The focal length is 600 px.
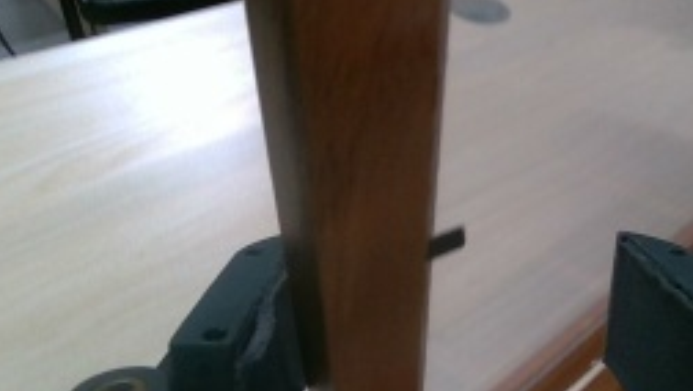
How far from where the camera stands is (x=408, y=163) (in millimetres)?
67

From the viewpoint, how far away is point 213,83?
363mm

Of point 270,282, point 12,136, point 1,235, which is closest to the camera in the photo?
point 270,282

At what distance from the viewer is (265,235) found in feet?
0.923

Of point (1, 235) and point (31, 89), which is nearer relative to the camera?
point (1, 235)

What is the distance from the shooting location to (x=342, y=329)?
0.074 meters

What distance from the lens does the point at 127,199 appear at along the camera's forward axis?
11.54 inches

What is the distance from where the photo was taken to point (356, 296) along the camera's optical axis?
0.072m

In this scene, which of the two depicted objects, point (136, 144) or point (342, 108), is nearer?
point (342, 108)

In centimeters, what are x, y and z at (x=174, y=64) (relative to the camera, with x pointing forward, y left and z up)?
(37.6, 10.2, 7.8)

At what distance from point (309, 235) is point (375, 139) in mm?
13

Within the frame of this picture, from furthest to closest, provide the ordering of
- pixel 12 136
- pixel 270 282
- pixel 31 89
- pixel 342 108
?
pixel 31 89
pixel 12 136
pixel 270 282
pixel 342 108

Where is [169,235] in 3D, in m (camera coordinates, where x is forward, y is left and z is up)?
(0.279, 0.080, -0.019)

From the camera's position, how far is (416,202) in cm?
7.1

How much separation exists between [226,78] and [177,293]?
0.518ft

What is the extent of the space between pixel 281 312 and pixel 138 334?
7.06 inches

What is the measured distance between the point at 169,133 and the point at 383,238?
28.0cm

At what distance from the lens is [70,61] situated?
37.0cm

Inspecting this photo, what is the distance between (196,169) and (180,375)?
0.250 metres

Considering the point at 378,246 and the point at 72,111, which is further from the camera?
the point at 72,111

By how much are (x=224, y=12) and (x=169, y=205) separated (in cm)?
18.4

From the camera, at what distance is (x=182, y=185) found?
0.301 meters

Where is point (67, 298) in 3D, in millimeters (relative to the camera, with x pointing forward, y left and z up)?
(251, 113, -43)
